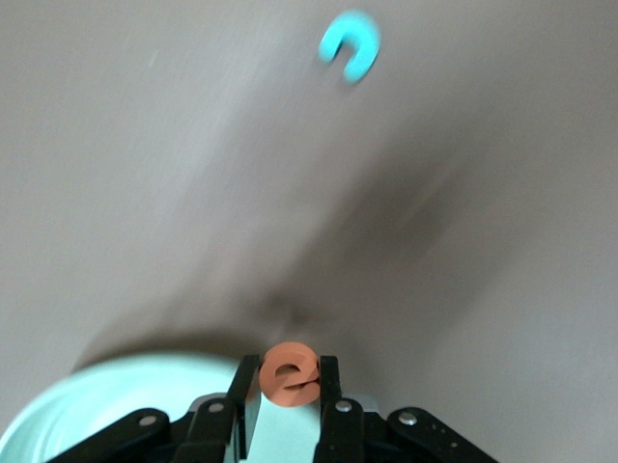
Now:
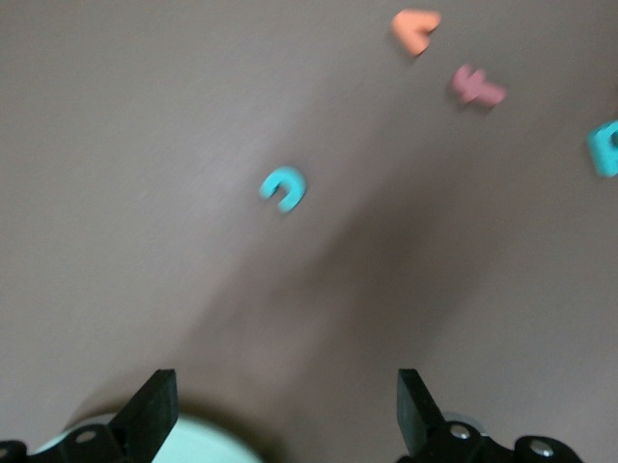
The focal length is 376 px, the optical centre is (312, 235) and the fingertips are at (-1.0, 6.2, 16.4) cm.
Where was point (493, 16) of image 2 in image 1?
out of view
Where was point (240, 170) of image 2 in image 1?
[291, 17]
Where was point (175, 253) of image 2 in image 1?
[201, 142]
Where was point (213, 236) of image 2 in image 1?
[253, 118]
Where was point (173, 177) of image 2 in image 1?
[196, 28]
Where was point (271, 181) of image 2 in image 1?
[334, 34]
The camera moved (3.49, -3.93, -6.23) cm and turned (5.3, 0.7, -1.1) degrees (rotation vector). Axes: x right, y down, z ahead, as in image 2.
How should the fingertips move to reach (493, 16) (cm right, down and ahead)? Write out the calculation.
Match in image 1: out of view, so can't triangulate
Depth ≈ 22.6 cm
Right of the camera ≈ 11.1 cm
Down from the camera ≈ -13.4 cm
Offset = (right, down, depth) - fingertips = (11.1, -13.4, 22.6) - (-1.0, 6.2, 16.4) = (12.1, -19.6, 6.2) cm
Would closing now pinch that exact spot? no
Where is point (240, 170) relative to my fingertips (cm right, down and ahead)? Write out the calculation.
Match in image 1: (291, 17)
Lens distortion: small
With the camera's turn undone = (291, 17) rotated by (-5.3, -0.7, 1.1) degrees = (291, 61)
Shift in y = 61 - 170 = -109 px
Pixels from centre = 61 - 235 = -174 px
Depth = (focal length · move down - pixels from centre · move ahead) / shift = (376 · (-3.93) - (-174) · (-6.23)) / (-109) = (-1477.68 - 1084.02) / (-109) = -2561.7 / (-109) = 23.5 cm
Right of the camera = (x - centre x) · depth / focal length = (240 - 312) · 23.5 / 376 = -4.5 cm
Down from the camera = (y - centre y) · depth / focal length = (170 - 235) · 23.5 / 376 = -4.1 cm
Offset = (right, down, depth) - fingertips = (-4.5, -4.1, 23.5) - (-1.0, 6.2, 16.4) = (-3.5, -10.3, 7.1) cm
Would closing now pinch that exact spot? no
